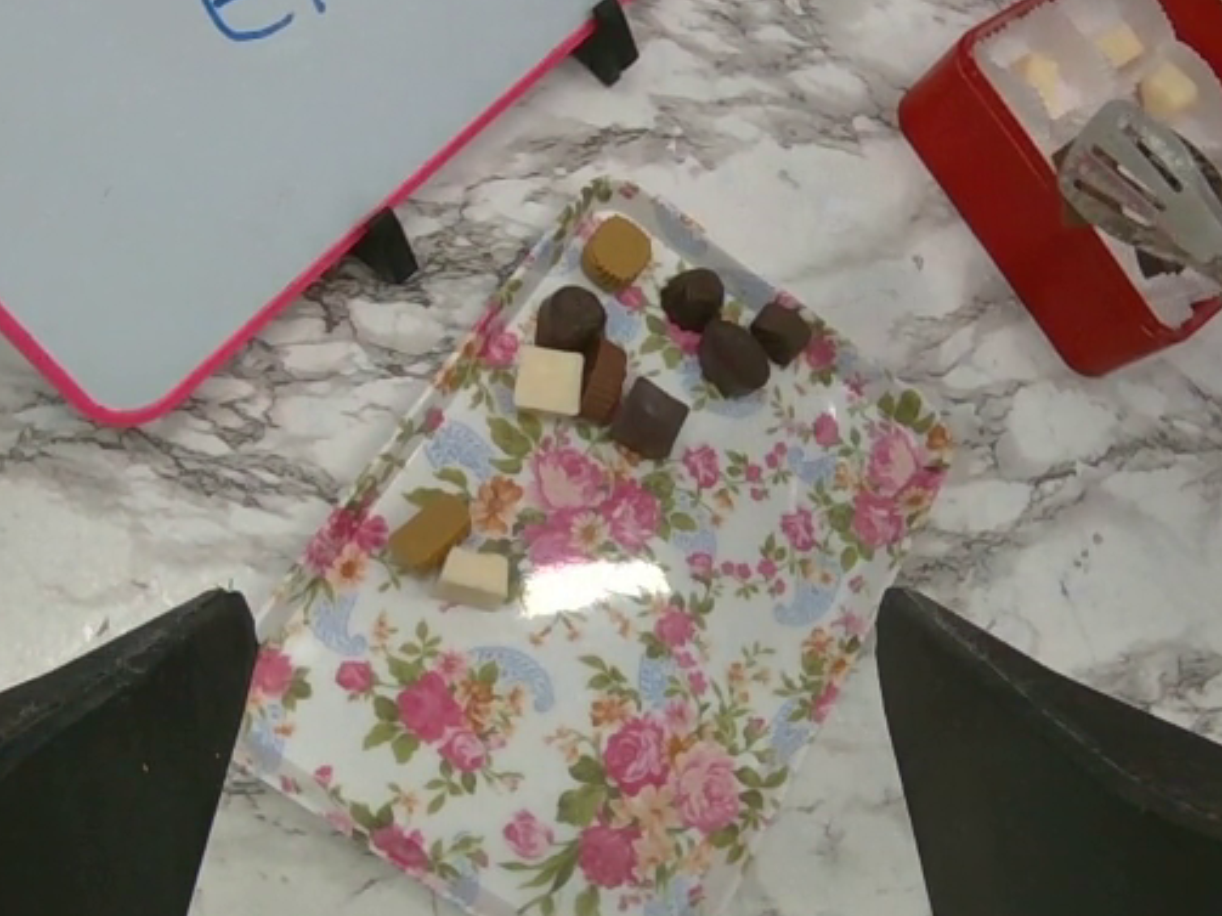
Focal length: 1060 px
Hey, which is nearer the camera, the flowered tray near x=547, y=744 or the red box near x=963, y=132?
the flowered tray
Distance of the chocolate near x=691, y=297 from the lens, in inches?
~18.4 in
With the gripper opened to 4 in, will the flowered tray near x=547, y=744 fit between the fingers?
no
